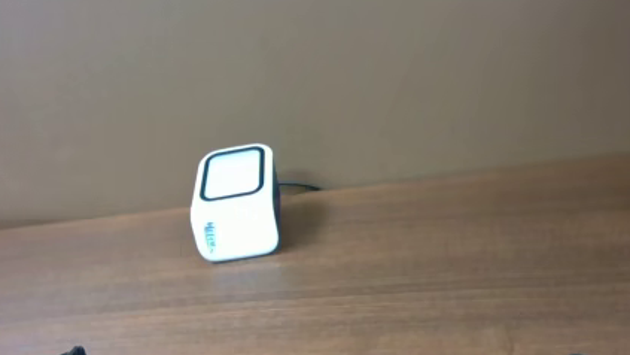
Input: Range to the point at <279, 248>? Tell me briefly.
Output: Depth: 53 cm.
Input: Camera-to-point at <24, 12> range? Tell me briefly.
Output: The point at <24, 12> sits about 60 cm away.
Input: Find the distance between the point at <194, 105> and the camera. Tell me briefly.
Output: About 63 cm from the camera.
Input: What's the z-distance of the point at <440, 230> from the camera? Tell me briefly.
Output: It's about 50 cm away.
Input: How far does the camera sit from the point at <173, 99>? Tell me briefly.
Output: The depth is 62 cm.
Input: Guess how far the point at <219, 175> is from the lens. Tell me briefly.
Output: Close to 55 cm.
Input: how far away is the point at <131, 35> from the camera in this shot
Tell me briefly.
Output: Close to 60 cm.
